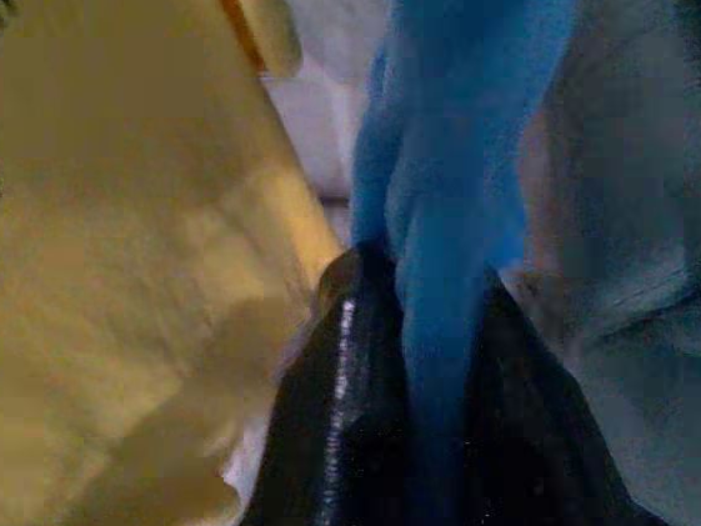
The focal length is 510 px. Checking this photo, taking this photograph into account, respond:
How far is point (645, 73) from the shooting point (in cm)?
39.9

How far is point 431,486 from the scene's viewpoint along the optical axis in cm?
6.2

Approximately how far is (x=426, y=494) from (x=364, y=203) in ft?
0.145

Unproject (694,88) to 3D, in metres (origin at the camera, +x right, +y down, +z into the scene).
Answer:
(0.256, -0.130, 0.364)

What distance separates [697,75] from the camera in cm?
36.4

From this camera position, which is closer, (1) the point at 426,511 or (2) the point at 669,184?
(1) the point at 426,511

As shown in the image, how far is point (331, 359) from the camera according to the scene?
0.201 feet

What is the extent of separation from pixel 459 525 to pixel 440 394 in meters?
0.016

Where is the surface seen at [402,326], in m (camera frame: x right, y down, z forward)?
(0.007, 0.008, 0.065)

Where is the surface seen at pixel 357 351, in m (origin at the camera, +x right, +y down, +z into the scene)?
(0.001, 0.011, 0.061)

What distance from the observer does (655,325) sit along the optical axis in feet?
1.330

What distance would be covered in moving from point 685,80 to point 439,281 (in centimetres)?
41.5

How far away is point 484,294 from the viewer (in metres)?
0.065

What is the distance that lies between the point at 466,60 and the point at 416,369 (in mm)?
40

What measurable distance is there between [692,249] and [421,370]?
14.35 inches

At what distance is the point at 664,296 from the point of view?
369mm

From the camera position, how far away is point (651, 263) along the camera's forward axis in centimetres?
37.7

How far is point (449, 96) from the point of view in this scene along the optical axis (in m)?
0.064

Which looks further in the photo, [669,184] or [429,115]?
[669,184]

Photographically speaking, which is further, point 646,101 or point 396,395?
point 646,101
